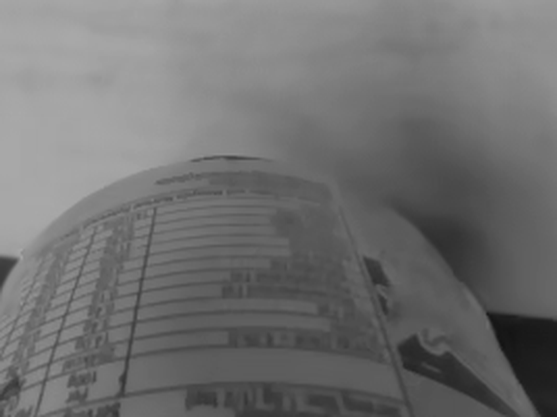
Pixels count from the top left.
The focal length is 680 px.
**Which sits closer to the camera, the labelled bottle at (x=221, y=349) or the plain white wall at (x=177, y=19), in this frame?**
labelled bottle

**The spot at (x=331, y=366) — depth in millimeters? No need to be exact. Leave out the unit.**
64

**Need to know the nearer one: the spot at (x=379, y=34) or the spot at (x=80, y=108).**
spot at (x=379, y=34)

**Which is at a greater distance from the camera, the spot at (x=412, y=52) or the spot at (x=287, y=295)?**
spot at (x=412, y=52)

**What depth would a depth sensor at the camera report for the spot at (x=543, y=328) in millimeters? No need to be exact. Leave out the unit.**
226

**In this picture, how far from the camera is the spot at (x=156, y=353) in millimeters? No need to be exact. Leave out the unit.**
64

